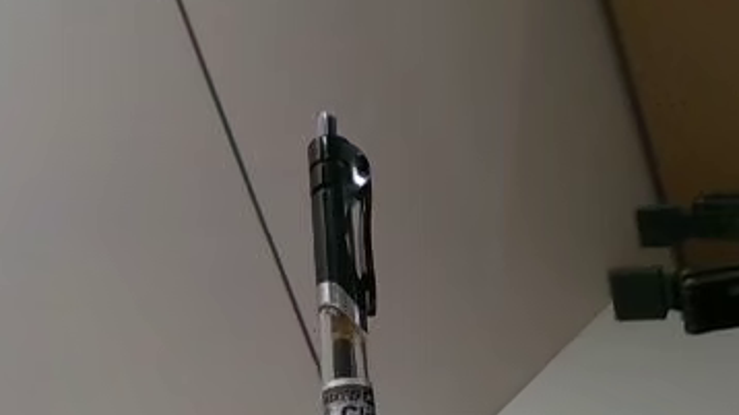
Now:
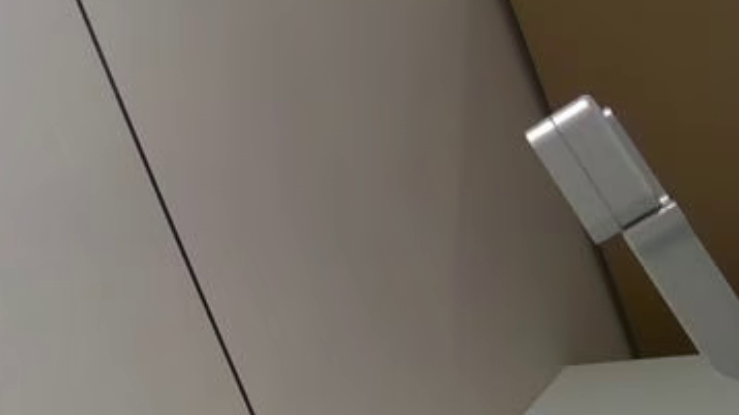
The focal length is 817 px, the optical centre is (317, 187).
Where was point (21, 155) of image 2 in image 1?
[112, 14]
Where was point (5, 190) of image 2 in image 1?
[96, 48]
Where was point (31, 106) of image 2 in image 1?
out of view
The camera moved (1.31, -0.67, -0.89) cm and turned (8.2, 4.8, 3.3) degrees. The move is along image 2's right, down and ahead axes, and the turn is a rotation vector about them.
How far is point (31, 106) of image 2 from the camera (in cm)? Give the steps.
Same point in image 1: out of view, so can't triangulate
Depth by eye ≈ 53.0 cm
